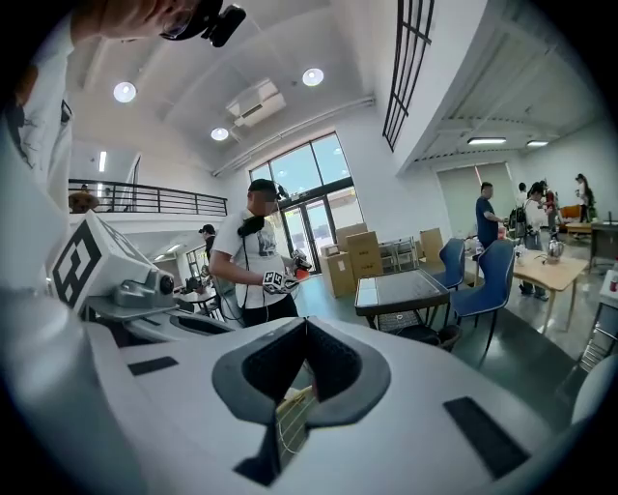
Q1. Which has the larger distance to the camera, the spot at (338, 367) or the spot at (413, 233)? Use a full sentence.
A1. Measured from the camera, the farther of the spot at (338, 367) and the spot at (413, 233) is the spot at (413, 233).

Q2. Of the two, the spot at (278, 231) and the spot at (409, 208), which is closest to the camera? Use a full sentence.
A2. Between the spot at (278, 231) and the spot at (409, 208), the one more in the foreground is the spot at (409, 208).

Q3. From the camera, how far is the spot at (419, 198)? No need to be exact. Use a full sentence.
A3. The range from the camera to the spot at (419, 198) is 330 cm.

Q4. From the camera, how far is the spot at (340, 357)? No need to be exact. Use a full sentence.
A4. In this image, the depth of the spot at (340, 357) is roughly 7 cm.

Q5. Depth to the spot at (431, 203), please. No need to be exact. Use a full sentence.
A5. From the viewpoint of this photo, the spot at (431, 203) is 320 cm away.

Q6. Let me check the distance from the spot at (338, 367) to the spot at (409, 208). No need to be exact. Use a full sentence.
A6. The straight-line distance between the spot at (338, 367) and the spot at (409, 208) is 441 cm.

